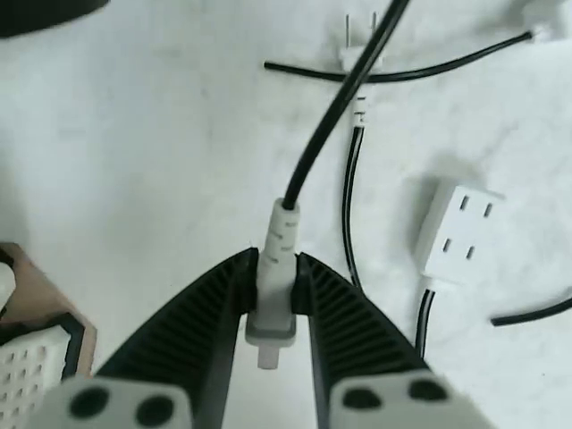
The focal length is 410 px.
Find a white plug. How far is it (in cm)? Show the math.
Pixel: (456, 240)
Edges: (443, 281), (471, 186)
Size in the image = √((471 - 443)² + (281 - 186)²) = 99 px
Real size ≈ 5.0 cm
Distance = focal length · real size / size in the image = 410 · 5.0 / 99 = 20.7 cm
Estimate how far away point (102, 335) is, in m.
0.227
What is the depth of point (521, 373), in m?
0.220
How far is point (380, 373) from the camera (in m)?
0.082
